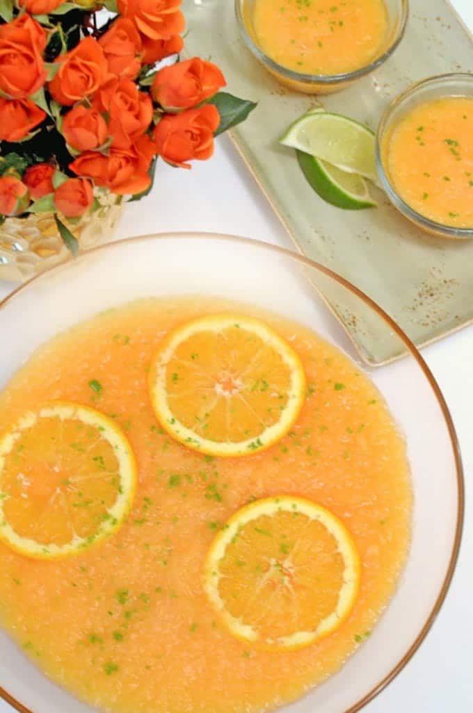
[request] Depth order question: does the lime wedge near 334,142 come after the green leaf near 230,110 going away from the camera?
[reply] Yep.
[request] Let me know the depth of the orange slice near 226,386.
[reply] 64.9 cm.
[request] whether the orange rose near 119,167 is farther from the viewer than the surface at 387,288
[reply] Nope.
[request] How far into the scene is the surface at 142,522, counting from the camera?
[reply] 63.3 cm.
